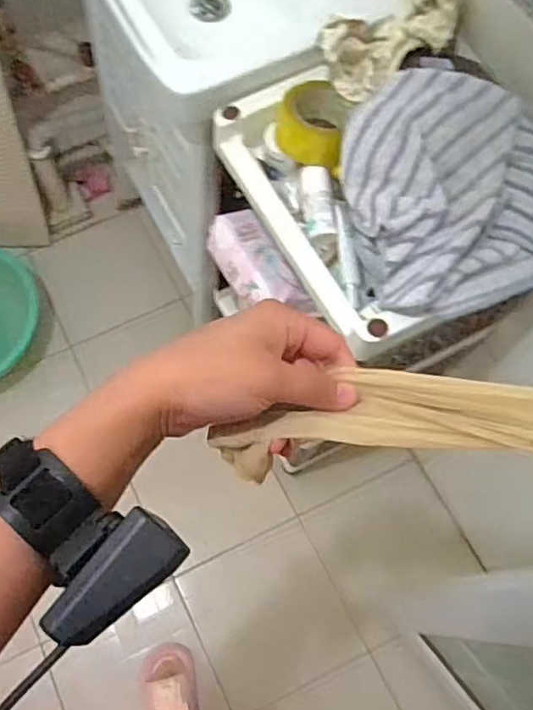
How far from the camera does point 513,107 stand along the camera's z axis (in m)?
0.684

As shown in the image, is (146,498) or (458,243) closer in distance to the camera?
(458,243)

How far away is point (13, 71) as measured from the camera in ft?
4.021

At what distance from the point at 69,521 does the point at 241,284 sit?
640 mm

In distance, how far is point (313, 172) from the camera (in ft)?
2.439

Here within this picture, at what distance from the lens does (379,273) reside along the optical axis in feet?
2.244

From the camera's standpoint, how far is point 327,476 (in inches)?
53.23

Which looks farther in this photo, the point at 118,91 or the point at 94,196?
the point at 94,196

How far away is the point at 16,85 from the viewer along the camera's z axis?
123.7cm

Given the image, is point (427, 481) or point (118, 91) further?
point (427, 481)

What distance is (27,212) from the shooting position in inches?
54.39

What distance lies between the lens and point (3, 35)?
1172 mm

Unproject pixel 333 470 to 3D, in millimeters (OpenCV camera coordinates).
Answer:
(141, 258, 1355)

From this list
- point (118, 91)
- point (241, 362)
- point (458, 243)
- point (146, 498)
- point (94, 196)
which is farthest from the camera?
point (94, 196)

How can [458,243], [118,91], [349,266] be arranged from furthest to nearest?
1. [118,91]
2. [349,266]
3. [458,243]

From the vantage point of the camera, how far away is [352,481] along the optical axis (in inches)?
53.09

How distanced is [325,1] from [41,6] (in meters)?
0.678

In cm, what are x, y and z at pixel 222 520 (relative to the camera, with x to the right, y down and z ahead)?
(-9.9, 36.1, 130.0)

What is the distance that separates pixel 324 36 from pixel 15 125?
2.574ft

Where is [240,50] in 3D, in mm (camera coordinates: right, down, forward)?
(-43, -435, 900)

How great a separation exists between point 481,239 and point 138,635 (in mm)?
981

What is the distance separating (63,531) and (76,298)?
1.334 meters

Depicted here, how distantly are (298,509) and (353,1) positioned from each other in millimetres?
940
